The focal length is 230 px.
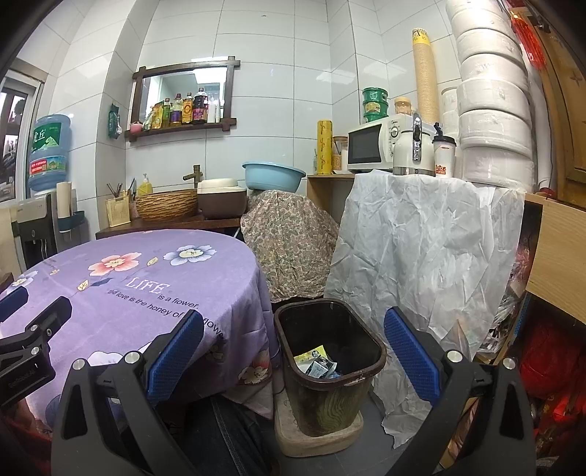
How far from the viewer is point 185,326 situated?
0.307ft

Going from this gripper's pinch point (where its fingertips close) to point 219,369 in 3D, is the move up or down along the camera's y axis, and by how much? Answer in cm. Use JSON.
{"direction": "down", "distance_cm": 15.7}

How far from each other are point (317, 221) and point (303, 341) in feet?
2.160

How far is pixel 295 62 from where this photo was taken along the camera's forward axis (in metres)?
1.240

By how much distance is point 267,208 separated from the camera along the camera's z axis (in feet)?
3.403

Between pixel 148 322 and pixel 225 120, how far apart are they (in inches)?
52.46

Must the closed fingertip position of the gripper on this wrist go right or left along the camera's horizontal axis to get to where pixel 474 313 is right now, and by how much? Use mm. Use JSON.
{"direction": "right", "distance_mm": 404}

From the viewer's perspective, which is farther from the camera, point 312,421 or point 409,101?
point 409,101

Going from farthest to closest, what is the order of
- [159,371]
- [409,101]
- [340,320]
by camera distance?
[409,101], [340,320], [159,371]

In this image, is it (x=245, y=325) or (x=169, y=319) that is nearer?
(x=169, y=319)

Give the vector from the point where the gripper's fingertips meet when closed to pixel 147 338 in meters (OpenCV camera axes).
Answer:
(-0.183, 0.077, 0.088)

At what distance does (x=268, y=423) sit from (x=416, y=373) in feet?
2.200

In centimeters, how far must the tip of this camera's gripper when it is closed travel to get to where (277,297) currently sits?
99.5

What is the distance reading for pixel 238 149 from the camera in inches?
52.70

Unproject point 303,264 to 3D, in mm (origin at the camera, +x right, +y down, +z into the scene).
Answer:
(44, 87, 1108)

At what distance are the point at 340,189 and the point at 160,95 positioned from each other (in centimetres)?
142.8

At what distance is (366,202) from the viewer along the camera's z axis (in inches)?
32.22

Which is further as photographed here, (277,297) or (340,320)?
(277,297)

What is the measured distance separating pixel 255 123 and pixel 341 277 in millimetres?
1117

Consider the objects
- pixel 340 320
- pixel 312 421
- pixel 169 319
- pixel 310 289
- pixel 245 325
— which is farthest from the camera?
pixel 310 289

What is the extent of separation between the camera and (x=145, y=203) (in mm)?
900

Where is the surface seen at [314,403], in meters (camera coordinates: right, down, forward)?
(0.042, 0.331, 0.388)

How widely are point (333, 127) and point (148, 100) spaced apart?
4.415 ft

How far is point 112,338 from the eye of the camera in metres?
0.200

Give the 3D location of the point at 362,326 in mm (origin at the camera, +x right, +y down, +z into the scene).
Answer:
(166, 195, 511)

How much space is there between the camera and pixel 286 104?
4.367ft

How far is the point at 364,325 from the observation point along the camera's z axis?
0.509 m
